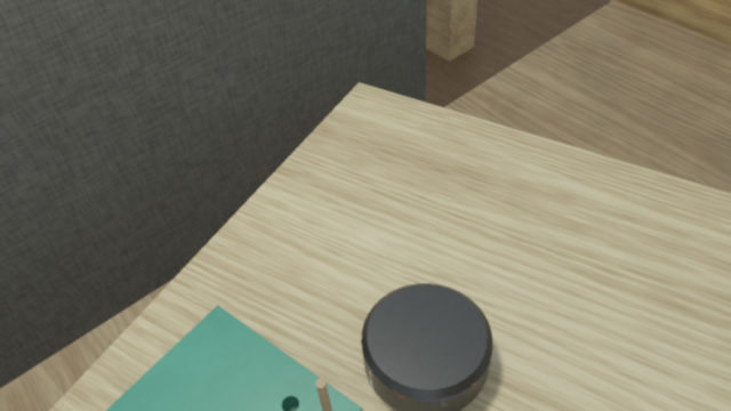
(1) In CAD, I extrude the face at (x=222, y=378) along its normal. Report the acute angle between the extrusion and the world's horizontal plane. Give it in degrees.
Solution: 90
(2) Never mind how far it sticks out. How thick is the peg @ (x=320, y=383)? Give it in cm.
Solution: 0.6
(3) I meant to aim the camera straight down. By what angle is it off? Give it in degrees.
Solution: 43
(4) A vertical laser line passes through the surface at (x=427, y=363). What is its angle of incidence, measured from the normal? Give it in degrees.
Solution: 0
